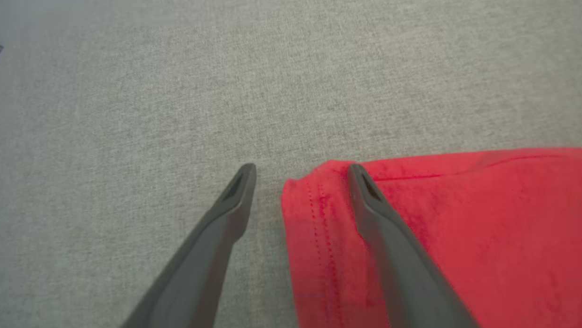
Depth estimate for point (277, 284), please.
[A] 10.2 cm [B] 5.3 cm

[A]

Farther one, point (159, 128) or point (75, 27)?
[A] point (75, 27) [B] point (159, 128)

[A]

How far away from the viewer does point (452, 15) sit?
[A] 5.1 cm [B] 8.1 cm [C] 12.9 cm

[C]

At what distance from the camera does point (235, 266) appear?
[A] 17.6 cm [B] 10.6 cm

[B]

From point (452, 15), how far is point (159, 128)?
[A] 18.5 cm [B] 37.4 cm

[A]

